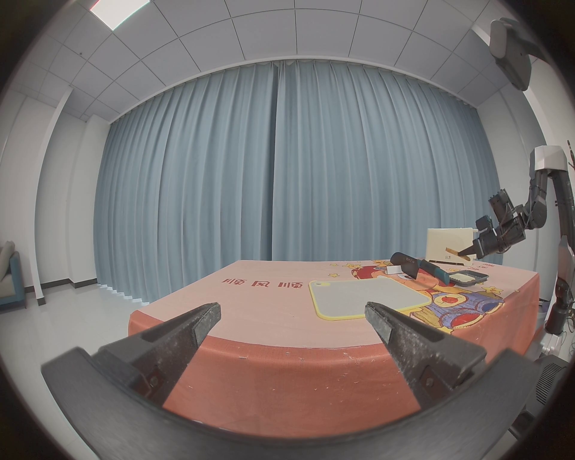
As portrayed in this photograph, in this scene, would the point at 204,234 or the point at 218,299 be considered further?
the point at 204,234

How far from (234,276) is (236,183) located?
3.222 feet

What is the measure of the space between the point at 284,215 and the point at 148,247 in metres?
1.519

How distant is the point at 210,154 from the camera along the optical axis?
1.299 metres

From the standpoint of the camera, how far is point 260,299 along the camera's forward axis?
0.327 m

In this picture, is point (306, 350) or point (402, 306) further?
point (402, 306)

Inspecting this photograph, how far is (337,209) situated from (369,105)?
1.155 meters

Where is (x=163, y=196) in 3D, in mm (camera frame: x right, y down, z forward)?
(-1289, -344, 1333)

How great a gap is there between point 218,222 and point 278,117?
108.6cm

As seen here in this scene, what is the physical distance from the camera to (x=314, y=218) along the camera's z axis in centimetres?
122.2

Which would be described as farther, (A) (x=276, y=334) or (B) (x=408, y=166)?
(B) (x=408, y=166)

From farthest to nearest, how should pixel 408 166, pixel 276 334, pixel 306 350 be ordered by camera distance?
pixel 408 166 > pixel 276 334 > pixel 306 350

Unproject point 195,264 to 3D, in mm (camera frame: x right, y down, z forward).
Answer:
(-856, 331, 1312)

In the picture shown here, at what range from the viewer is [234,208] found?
4.164ft

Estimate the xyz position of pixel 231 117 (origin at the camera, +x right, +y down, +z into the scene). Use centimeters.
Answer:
(-54.2, -109.3, 127.2)

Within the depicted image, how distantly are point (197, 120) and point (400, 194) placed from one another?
214.8cm

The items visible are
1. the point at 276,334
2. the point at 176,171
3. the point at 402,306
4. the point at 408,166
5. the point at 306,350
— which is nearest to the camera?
the point at 306,350

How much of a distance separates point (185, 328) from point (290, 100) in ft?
5.772

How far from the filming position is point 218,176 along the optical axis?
50.36 inches

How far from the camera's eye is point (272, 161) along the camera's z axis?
1244mm

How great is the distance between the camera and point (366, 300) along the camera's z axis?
0.956ft

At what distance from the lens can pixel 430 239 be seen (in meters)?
0.568

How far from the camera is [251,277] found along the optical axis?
1.579 feet
